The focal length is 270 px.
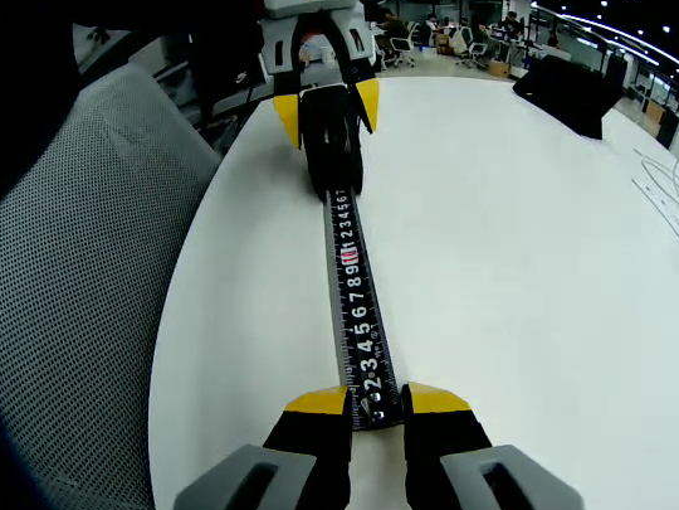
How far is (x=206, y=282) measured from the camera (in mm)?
188

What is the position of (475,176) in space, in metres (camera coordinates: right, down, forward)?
(0.126, -0.075, 0.220)

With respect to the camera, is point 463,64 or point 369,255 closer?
point 369,255

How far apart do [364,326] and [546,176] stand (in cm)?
24.9

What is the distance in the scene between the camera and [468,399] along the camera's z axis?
0.109 meters

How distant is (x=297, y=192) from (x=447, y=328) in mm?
175

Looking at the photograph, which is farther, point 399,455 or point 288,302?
point 288,302

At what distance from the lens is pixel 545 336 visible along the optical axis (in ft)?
0.386

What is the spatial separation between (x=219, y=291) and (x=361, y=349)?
0.373 ft

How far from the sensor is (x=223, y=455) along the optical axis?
10.7cm

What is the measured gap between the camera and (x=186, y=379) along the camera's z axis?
5.47 inches

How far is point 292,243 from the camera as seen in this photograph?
7.81 inches

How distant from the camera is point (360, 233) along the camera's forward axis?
0.583 feet

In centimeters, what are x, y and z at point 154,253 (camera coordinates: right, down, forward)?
(-18.3, -0.2, 21.6)

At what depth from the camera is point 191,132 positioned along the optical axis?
0.965 feet

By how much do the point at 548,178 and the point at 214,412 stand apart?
1.155 ft

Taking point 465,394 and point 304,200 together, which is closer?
point 465,394
